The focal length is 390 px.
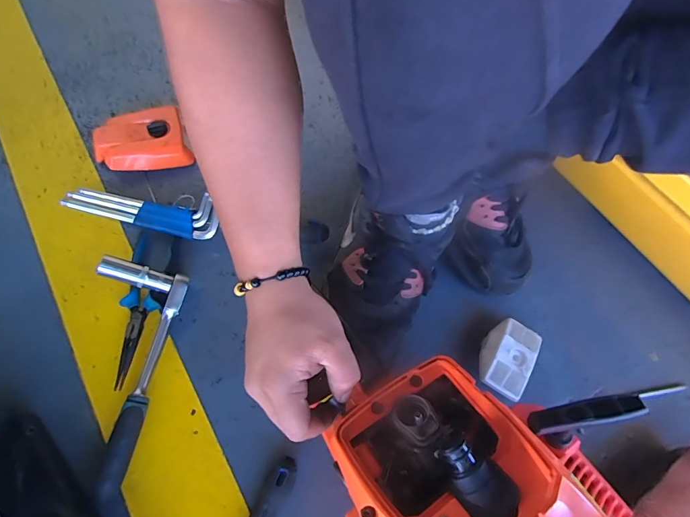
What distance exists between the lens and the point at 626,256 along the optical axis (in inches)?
20.62

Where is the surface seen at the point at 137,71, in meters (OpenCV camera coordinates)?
(-0.342, -0.309, 0.636)

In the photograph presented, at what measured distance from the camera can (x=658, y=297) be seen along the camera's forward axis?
0.502m

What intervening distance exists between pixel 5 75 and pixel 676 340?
1031 millimetres

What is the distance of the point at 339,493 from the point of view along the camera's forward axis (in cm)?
41.4

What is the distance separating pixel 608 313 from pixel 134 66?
0.798m

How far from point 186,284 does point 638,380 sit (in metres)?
0.549

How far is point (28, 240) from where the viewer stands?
526 millimetres

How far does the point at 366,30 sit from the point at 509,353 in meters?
0.385

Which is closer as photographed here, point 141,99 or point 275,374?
point 275,374

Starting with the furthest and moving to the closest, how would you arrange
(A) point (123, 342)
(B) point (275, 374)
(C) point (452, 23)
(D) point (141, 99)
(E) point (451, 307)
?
(D) point (141, 99) > (E) point (451, 307) > (A) point (123, 342) > (B) point (275, 374) > (C) point (452, 23)

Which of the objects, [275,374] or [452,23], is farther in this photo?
[275,374]

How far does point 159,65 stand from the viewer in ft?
2.117

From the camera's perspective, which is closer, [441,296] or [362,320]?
[362,320]

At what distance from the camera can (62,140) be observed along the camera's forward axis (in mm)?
573

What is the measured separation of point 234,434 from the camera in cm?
42.3

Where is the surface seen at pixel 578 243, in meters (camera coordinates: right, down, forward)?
(0.317, -0.021, 0.535)

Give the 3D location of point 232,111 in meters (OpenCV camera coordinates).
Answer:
(-0.083, -0.108, 0.285)

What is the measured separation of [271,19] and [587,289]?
48.9 cm

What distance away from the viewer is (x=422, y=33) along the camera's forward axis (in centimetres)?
15.3

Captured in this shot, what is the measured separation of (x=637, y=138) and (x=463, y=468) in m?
0.301

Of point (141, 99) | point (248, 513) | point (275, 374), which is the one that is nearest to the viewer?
point (275, 374)

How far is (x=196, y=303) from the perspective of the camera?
0.479 meters
